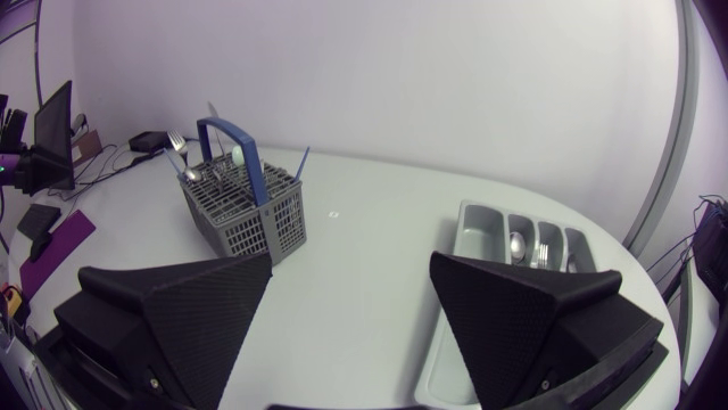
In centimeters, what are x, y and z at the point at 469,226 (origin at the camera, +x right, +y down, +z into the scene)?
(22.1, 6.5, 45.7)

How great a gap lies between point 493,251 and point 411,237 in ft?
0.505

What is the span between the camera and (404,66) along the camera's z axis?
585 mm

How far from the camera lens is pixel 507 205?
1.746ft

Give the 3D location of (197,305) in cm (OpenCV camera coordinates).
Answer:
(-4.0, 2.9, 5.2)

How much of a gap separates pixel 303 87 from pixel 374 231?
1.541 ft

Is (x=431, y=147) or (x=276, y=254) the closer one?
(x=276, y=254)

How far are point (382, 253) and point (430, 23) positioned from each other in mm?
533

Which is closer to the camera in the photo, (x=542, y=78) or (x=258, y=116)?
(x=542, y=78)

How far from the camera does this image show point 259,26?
24.30 inches

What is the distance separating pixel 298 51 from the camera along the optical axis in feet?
2.084

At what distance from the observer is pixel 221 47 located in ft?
2.234

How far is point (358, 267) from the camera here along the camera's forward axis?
396 mm

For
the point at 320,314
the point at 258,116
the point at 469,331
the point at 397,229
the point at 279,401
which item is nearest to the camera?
the point at 469,331

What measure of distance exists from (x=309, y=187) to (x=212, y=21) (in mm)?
679

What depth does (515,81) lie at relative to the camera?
508 millimetres

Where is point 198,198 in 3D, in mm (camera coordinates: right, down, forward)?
(-234, 10, 340)

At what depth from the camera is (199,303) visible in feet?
0.175

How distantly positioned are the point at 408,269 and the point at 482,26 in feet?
1.862

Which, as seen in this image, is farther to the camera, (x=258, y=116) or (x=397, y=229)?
(x=258, y=116)

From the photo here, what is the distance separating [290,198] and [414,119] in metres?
0.423

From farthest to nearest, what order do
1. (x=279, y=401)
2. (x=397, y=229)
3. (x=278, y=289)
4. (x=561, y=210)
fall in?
(x=561, y=210) → (x=397, y=229) → (x=278, y=289) → (x=279, y=401)

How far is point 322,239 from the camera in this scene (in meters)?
0.449
